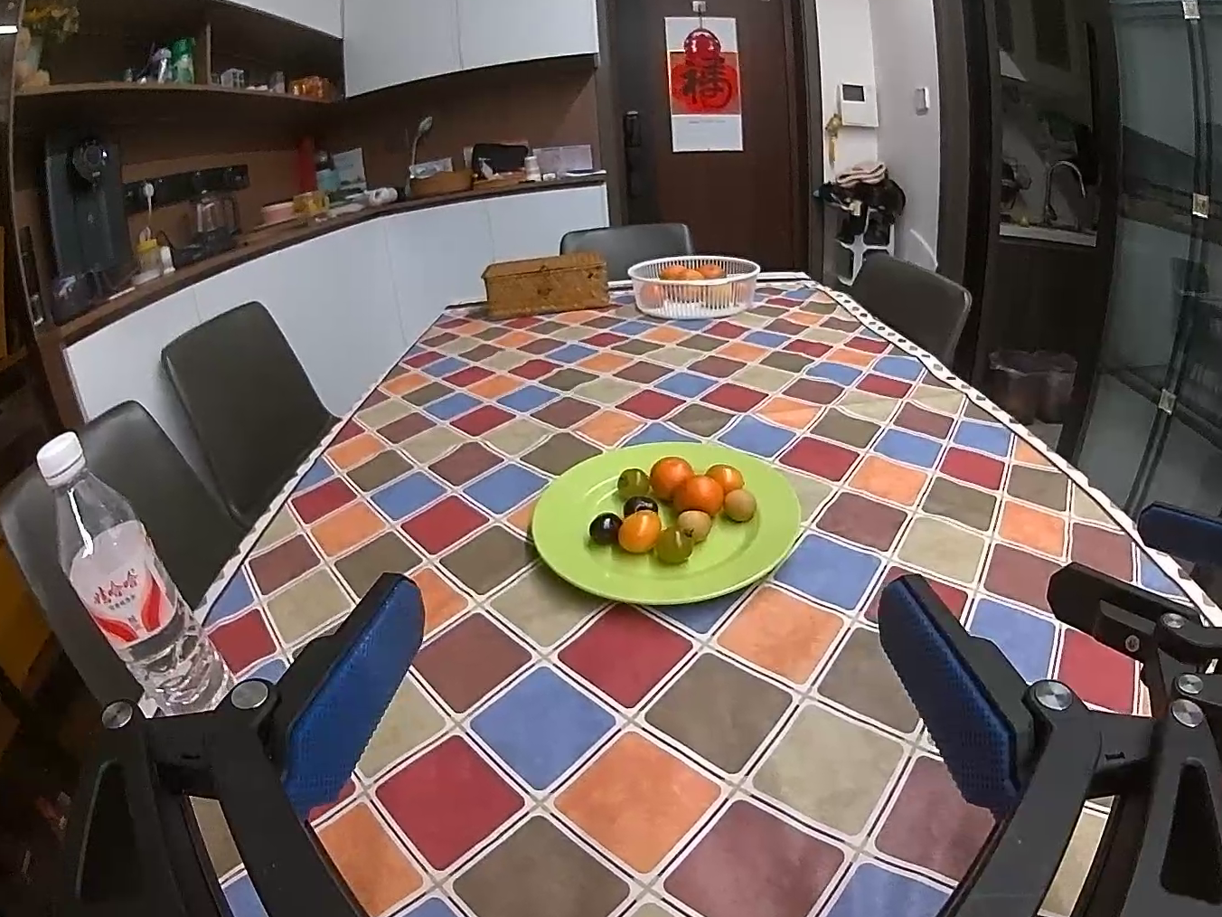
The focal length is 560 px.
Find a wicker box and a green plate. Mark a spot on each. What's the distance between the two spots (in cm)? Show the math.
Wicker box: at (564, 280), depth ≈ 109.7 cm
Green plate: at (739, 554), depth ≈ 41.2 cm
Difference across the image ≈ 45.6 cm
Depth difference = 109.7 - 41.2 = 68.5 cm
Total distance = √(difference across the image² + depth difference²) = √(45.6² + 68.5²) = 82.3 cm
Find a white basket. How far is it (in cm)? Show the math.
Position in the image: (735, 293)
Opposite edges: (634, 287), (756, 287)
Apparent span = 756 - 634 = 122 px
Physical span ≈ 23.4 cm
Distance = focal length · physical span / apparent span = 560 · 23.4 / 122 = 107.4 cm
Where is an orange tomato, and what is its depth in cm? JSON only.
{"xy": [669, 473], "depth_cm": 48.2}
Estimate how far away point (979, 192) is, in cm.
172.2
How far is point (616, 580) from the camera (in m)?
0.39
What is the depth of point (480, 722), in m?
0.29
